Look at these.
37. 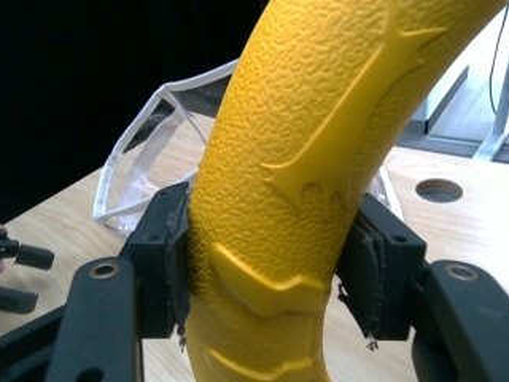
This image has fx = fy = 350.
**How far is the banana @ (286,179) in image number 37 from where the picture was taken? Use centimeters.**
6.9 cm

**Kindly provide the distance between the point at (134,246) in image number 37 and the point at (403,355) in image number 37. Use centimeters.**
28.1 cm

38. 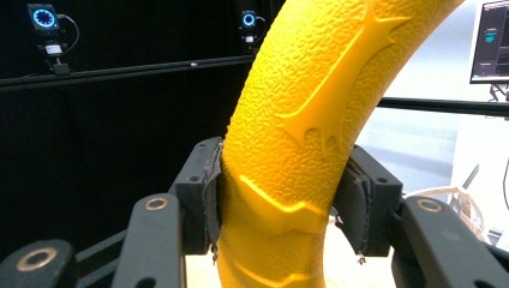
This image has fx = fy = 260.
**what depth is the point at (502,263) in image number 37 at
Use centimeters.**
33.8 cm

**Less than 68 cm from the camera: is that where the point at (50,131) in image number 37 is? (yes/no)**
no

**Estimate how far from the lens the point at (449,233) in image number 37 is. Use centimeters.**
37.8 cm

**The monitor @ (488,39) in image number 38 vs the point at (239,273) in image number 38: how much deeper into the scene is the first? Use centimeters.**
111.0 cm

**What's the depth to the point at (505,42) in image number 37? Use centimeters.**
170.4 cm

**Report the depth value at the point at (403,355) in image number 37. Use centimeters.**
28.1 cm

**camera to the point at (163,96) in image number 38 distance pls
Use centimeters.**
125.3 cm

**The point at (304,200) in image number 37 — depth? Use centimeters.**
7.1 cm

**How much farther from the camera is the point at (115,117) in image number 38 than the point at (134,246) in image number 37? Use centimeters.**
107.9 cm

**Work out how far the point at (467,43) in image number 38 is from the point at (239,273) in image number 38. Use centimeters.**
164.2 cm

